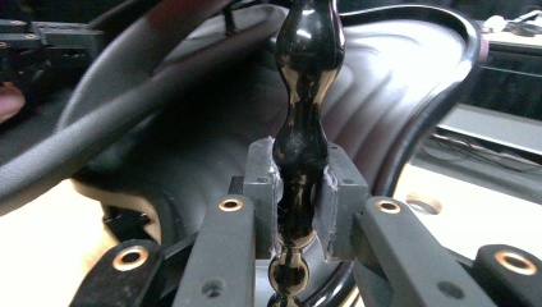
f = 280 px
Question: how far away is the spot at pixel <318, 219> from the spot at pixel <373, 132>
Measure in centimetres. Roughly is fine. Return JSON.
Answer: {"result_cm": 12}

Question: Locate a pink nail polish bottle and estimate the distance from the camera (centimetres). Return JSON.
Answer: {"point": null, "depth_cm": null}

Question: is there a glossy black post here
Return JSON.
Answer: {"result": true}

